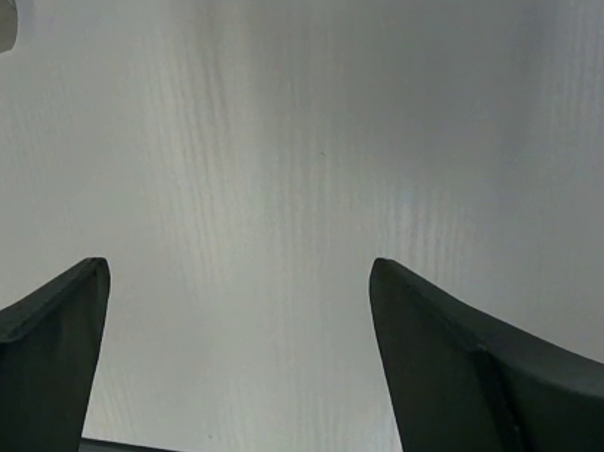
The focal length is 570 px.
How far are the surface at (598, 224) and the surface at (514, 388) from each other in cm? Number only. 17.4
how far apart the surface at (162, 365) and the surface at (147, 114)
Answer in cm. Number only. 13.2
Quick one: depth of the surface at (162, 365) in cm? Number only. 29.3
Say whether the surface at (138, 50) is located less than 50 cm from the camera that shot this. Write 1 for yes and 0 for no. 1
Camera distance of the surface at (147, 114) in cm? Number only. 23.8
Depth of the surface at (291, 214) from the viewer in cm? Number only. 24.6
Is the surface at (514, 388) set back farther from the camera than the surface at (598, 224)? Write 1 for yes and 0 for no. 0
